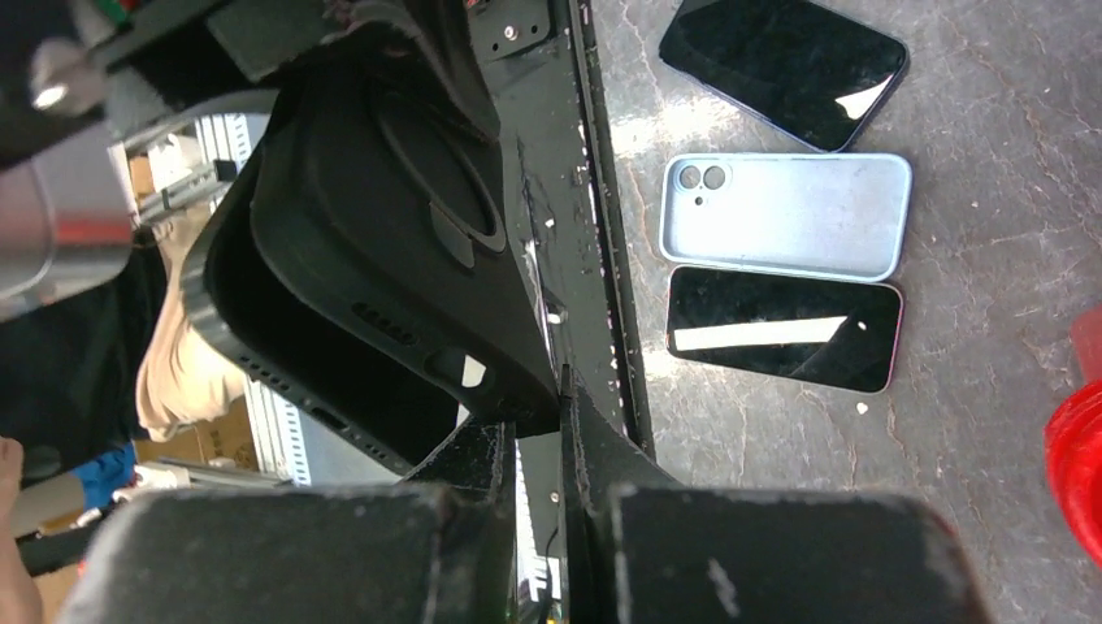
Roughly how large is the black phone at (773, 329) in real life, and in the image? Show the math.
Physical span ≈ 14.4 cm
Edge pixels: (669, 320), (895, 340)
Span in the image = sqrt((895 - 669)^2 + (340 - 320)^2) = 227 px
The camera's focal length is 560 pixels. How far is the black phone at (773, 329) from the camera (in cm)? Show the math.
Distance from the camera = focal length * physical span / span in the image = 560 * 14.4 / 227 = 35.5 cm
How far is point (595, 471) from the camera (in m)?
0.081
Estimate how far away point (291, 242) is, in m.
0.087
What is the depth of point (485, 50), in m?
0.472
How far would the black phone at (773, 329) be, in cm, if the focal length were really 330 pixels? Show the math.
Distance from the camera = focal length * physical span / span in the image = 330 * 14.4 / 227 = 20.9 cm
